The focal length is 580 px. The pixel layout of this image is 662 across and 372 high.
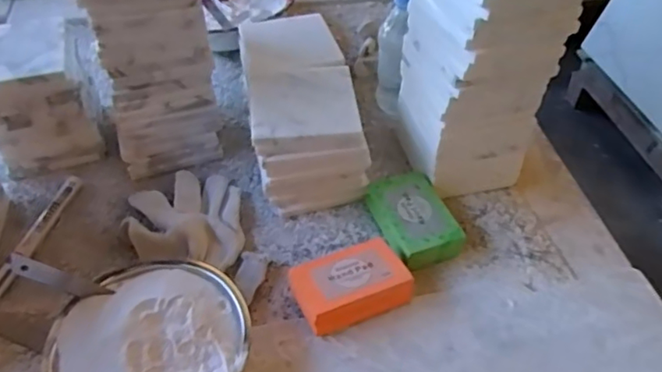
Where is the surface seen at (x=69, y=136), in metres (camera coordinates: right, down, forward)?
(-0.278, -0.052, 0.611)

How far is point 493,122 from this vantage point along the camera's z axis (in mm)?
546

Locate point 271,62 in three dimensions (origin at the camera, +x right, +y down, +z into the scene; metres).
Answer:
(-0.060, -0.125, 0.583)

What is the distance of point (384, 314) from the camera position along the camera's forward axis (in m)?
0.509

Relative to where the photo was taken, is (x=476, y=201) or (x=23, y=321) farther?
(x=476, y=201)

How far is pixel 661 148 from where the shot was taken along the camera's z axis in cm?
166.4

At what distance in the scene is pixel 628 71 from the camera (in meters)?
1.758

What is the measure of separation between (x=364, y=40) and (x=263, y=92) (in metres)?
0.250

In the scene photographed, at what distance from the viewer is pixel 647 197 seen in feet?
5.857

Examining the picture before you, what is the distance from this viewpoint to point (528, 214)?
1.971 ft

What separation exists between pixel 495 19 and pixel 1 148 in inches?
19.53

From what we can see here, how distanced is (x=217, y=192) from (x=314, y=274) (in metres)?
0.156

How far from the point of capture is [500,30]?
0.444 meters

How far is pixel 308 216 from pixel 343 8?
15.70 inches

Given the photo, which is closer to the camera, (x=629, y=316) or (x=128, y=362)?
(x=128, y=362)

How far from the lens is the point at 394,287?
0.497 m

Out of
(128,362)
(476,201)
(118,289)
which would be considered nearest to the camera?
(128,362)

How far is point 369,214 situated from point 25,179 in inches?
14.53

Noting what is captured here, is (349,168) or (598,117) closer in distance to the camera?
(349,168)

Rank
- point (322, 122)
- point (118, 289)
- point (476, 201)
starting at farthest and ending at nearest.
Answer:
point (476, 201), point (322, 122), point (118, 289)

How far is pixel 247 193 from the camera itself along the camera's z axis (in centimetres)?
60.8

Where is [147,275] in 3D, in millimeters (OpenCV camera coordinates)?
(-152, 74, 479)

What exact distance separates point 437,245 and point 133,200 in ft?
0.993
